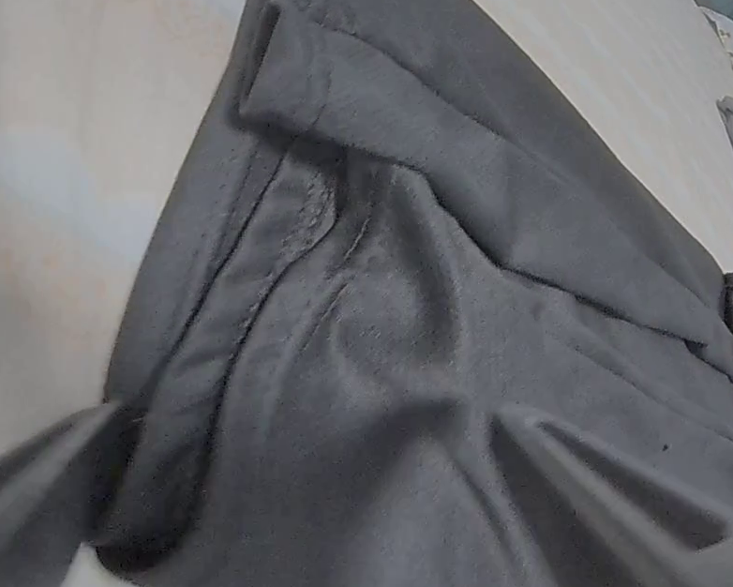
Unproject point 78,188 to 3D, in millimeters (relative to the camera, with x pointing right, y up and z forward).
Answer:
(-59, 19, 87)

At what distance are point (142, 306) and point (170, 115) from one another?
0.046m

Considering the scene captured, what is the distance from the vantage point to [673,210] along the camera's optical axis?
1.120 ft

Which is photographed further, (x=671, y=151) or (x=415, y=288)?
(x=671, y=151)

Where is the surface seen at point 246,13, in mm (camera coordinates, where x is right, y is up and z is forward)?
(-34, 80, 121)

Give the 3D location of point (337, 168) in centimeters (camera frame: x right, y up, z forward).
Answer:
(-0.7, 3.3, 12.8)

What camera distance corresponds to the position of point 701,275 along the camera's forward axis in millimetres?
327

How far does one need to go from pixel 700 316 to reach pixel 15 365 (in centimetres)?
33.5

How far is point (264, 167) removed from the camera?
4.50 inches

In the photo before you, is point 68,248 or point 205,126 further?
point 205,126

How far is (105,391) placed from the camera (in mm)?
87

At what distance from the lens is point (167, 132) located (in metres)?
0.102

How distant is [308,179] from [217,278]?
3.7 centimetres

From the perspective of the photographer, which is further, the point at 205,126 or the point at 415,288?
the point at 415,288

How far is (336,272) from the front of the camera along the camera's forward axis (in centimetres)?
12.3

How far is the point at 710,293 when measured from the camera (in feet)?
1.114

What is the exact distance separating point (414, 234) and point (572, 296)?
9.6cm

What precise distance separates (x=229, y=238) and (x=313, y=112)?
0.038 m

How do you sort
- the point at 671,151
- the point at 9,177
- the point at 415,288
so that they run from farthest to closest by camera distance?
the point at 671,151, the point at 415,288, the point at 9,177

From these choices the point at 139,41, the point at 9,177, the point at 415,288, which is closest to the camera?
the point at 9,177

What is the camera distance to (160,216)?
99mm

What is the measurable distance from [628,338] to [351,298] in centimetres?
16.6

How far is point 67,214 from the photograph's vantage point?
85 millimetres
